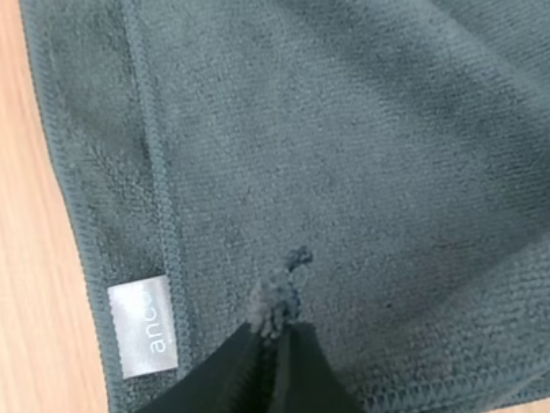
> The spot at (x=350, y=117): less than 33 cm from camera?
Yes.
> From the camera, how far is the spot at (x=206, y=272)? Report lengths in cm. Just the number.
19.0
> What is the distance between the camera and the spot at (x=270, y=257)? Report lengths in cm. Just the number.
19.1
